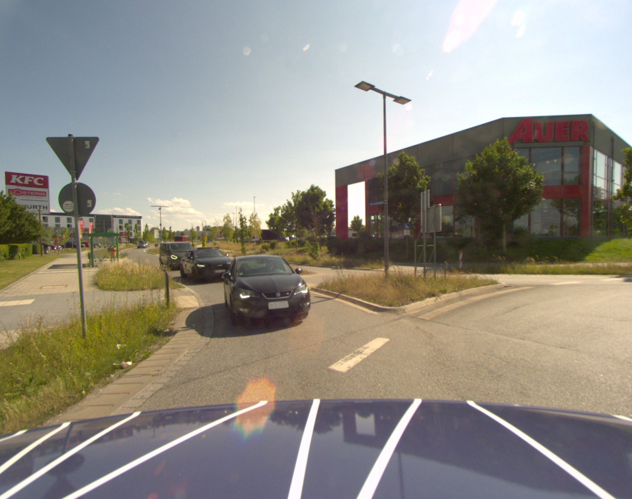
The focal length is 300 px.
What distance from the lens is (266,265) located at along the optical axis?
24.3 feet

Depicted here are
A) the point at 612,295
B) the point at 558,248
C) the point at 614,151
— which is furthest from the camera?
the point at 614,151

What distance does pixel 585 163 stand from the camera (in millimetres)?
25931

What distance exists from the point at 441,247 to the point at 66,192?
2717 centimetres

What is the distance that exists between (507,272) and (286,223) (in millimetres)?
29680

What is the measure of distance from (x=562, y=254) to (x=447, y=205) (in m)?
11.8

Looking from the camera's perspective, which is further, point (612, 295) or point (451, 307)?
point (612, 295)

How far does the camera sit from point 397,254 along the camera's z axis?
91.2 ft

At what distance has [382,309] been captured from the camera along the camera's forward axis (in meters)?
7.16

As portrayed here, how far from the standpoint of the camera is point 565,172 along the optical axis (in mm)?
25896

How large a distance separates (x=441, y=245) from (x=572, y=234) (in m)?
11.4

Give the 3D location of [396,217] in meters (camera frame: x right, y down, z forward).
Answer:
(7.77, -3.07, 28.81)

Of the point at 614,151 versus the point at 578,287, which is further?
the point at 614,151

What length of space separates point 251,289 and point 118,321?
128 inches

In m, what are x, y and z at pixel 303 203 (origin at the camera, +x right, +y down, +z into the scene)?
(-1.55, -5.62, 36.67)

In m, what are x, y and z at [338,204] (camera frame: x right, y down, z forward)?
(3.36, -6.77, 44.95)

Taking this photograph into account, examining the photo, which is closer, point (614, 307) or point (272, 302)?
point (272, 302)

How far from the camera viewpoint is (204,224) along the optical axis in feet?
172

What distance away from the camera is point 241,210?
38109 mm

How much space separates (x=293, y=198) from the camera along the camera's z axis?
41002 mm

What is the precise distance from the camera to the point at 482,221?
82.0 feet

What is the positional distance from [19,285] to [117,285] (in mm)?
5170

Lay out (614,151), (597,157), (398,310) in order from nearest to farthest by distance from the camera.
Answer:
(398,310) → (597,157) → (614,151)
